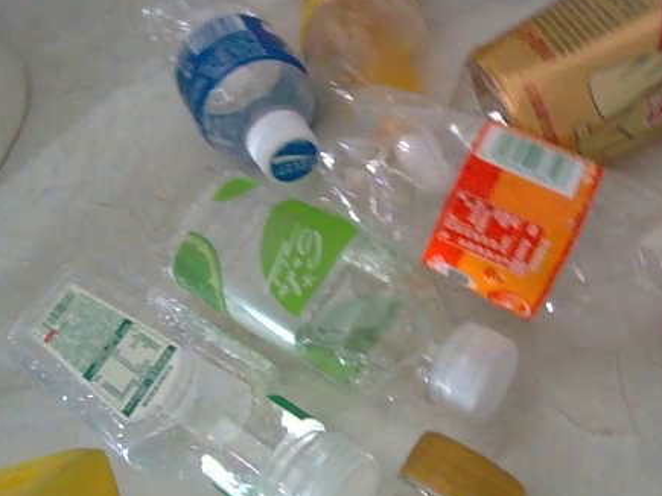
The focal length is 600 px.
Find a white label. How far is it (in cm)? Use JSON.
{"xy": [120, 356], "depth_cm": 22.7}
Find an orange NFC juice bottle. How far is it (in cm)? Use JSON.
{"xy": [364, 29], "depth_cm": 27.8}
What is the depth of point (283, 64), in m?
0.295
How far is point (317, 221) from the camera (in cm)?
22.6
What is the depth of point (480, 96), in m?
0.234
